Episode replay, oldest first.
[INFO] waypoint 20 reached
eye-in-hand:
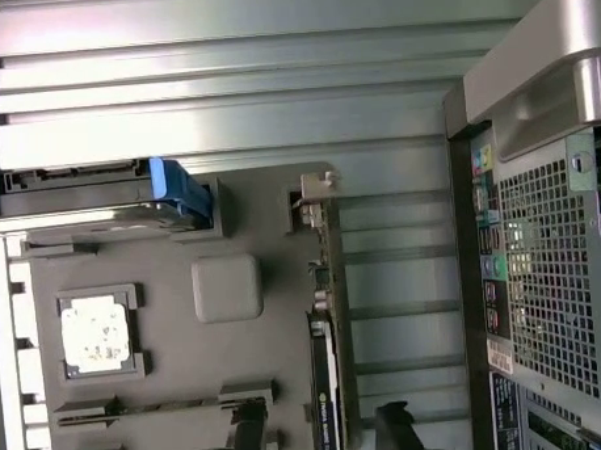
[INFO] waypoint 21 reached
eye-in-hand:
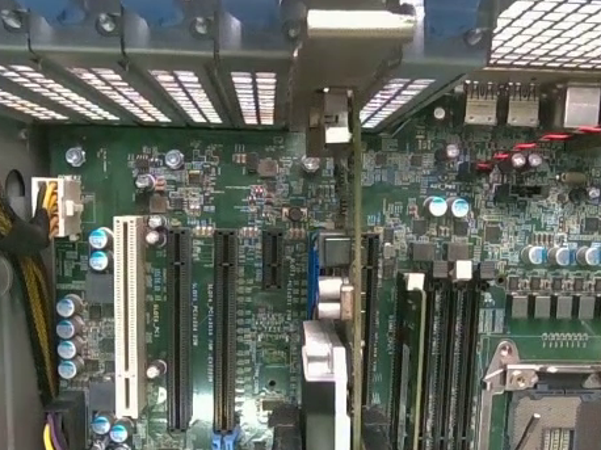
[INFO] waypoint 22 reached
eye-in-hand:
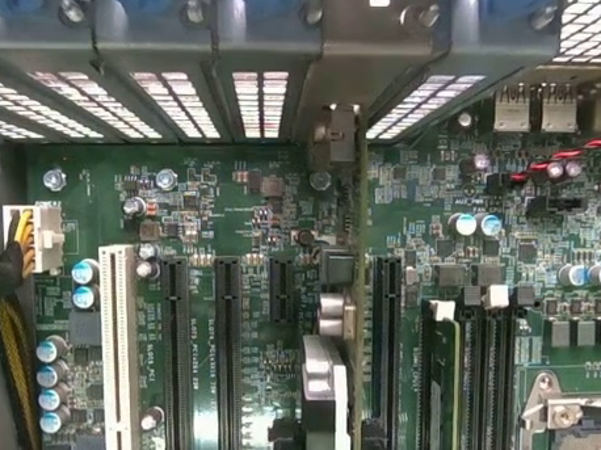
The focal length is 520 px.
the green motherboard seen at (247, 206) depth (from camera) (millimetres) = 200
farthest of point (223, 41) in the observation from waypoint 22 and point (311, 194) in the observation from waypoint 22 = point (311, 194) in the observation from waypoint 22
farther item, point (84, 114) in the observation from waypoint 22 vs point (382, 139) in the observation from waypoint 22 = point (382, 139) in the observation from waypoint 22
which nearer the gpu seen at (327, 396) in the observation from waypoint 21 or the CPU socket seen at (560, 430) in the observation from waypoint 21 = gpu
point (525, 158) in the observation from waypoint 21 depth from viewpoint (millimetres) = 225
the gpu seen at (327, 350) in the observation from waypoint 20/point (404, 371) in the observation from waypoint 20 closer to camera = gpu seen at (327, 350) in the observation from waypoint 20
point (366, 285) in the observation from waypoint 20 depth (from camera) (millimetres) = 369
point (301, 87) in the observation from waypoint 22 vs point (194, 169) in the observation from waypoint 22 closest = point (301, 87) in the observation from waypoint 22
